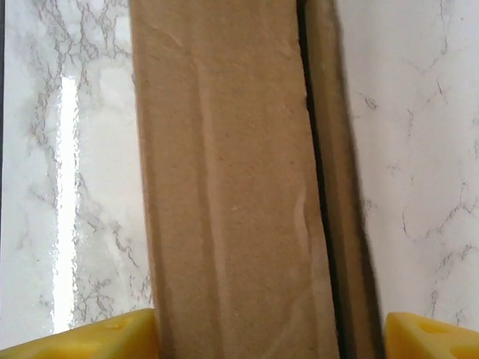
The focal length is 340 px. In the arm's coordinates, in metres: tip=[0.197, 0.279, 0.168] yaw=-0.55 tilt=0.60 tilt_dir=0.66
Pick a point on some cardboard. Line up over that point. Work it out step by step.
Cardboard: at (236, 241)
Spot straight below the gripper: (274, 326)
Offset right in the image: about -0.011 m
Offset up in the image: about 0.024 m
Image right, in the arm's axes = (cos(yaw), sin(yaw)) = (cos(-0.55), sin(-0.55)) = (0.853, -0.523)
Image up, in the arm's axes = (-sin(yaw), cos(yaw)) = (0.523, 0.853)
Move = offset right * image right + offset up * image up = -0.011 * (0.853, -0.523) + 0.024 * (0.523, 0.853) = (0.003, 0.026) m
New position = tip + move = (0.197, 0.279) + (0.003, 0.026) = (0.200, 0.305) m
Length of the move = sqrt(0.003^2 + 0.026^2) = 0.026 m
Lined up before the move (within 0.02 m)? 0.026 >= 0.02, so no
